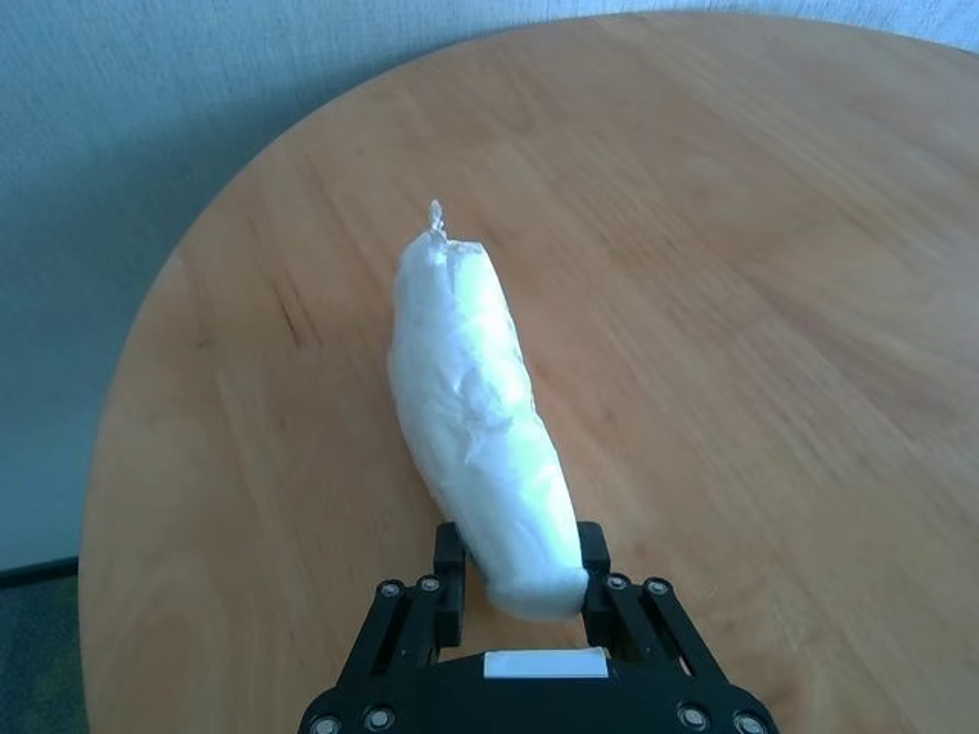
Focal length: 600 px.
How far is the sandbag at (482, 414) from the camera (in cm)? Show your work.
Actual size ≈ 4.1 cm
Edges: (406, 440), (534, 397)
Size in the image = √((534 - 406)² + (440 - 397)²) = 135 px
Depth = focal length × actual size / size in the image = 600 × 4.1 / 135 = 18.2 cm
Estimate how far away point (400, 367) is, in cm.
18.7
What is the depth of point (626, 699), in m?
0.10
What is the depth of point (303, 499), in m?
0.21
